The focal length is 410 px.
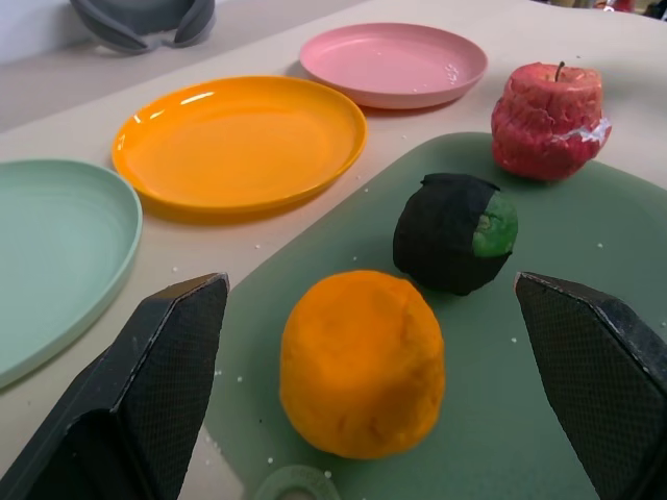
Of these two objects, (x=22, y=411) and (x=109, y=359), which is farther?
(x=22, y=411)

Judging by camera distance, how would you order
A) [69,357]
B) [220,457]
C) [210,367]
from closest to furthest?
[210,367]
[220,457]
[69,357]

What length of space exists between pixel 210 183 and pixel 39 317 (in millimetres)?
135

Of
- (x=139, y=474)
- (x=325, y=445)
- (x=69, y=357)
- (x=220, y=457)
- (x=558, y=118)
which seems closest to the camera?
(x=139, y=474)

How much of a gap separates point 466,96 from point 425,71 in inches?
2.47

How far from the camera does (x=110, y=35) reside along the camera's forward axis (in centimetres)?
48.6

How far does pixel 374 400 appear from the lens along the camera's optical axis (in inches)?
5.10

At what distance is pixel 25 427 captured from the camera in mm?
178

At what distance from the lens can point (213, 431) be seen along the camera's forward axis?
0.172 metres

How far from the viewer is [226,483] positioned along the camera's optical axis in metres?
0.158

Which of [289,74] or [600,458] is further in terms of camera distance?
[289,74]

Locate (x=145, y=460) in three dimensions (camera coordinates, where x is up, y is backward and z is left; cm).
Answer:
(-3.1, -6.1, 2.8)

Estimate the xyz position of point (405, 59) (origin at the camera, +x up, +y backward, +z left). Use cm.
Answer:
(21.6, -45.8, -8.1)

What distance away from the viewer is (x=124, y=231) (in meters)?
0.255

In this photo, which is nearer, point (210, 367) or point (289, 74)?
point (210, 367)

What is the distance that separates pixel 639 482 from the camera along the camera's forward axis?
2.43 inches

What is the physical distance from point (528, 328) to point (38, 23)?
0.648m

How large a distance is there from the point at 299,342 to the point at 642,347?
9.8 centimetres

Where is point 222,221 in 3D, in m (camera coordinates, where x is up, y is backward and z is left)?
(0.020, -0.273, 0.073)

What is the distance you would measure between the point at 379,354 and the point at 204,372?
0.218ft

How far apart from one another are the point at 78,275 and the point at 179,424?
7.97 inches

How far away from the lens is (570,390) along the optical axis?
0.079 meters

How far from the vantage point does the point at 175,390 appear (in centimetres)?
7.0
